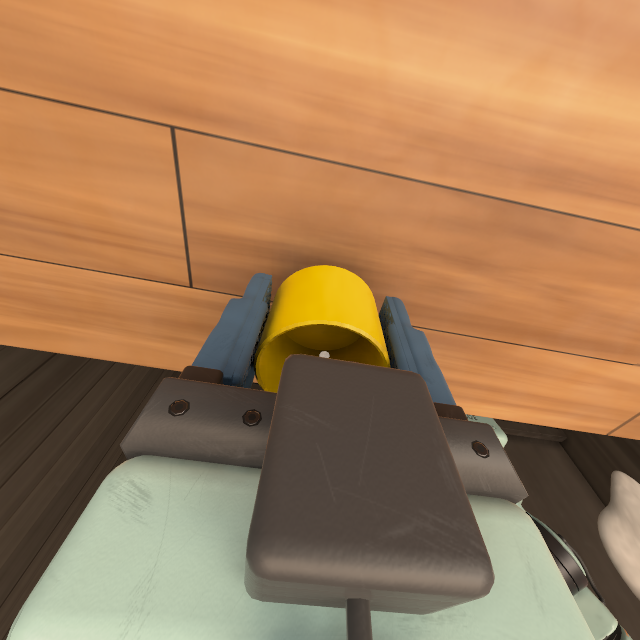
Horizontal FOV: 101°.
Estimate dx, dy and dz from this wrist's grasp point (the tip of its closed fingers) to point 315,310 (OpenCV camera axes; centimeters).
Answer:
(-0.5, 0.5, -5.0)

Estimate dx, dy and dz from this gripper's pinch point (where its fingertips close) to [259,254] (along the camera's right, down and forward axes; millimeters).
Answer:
(-45, -36, 24)

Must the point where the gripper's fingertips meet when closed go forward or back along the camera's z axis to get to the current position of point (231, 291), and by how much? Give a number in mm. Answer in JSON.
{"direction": "forward", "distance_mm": 43}

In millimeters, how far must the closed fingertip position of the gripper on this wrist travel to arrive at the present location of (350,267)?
43

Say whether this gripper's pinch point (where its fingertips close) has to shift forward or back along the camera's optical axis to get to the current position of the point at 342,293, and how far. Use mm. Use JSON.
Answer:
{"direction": "back", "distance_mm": 37}

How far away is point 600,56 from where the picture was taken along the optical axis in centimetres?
12.0

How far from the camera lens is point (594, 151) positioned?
141mm

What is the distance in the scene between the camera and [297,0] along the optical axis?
0.372 ft

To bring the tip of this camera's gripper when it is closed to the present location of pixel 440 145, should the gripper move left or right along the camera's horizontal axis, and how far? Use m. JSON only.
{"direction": "right", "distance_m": 0.061}

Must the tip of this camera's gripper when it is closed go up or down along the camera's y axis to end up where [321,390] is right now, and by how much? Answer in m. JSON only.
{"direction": "down", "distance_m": 0.022}

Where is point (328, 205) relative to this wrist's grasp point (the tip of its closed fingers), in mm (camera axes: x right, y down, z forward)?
(2, -61, 4)

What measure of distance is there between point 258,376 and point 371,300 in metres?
0.068

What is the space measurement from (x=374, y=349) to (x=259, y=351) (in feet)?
0.207

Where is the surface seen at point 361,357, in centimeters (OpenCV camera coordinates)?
(2.4, 2.2, 15.4)

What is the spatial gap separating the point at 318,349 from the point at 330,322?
75 mm

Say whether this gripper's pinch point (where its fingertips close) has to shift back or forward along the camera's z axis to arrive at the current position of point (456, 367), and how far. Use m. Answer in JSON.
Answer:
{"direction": "forward", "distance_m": 0.082}

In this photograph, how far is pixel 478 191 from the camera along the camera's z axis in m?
0.154

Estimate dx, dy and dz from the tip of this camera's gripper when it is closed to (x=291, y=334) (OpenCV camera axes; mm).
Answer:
(-21, 18, 10)

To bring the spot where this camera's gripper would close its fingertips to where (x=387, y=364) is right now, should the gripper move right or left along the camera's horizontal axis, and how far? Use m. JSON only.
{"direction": "right", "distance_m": 0.026}

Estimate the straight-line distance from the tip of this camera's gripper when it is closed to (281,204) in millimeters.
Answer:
68
